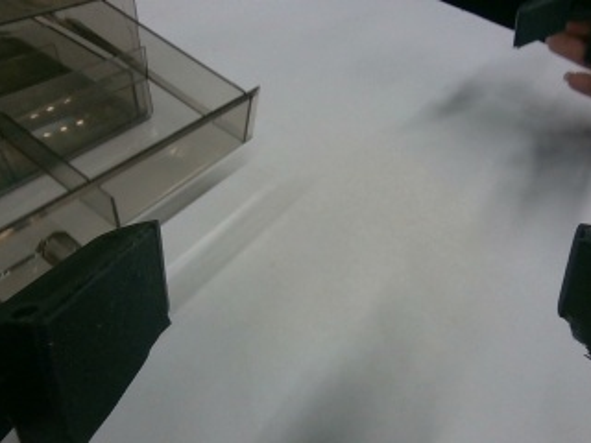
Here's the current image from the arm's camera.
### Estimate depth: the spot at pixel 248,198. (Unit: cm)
21.7 centimeters.

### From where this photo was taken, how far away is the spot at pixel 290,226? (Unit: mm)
209 millimeters.

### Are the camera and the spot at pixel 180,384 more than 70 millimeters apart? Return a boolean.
True

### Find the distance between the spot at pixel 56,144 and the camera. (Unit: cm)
20.3 centimeters.

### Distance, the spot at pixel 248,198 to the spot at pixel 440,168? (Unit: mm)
128 millimeters.

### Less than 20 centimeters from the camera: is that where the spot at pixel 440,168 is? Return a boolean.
False

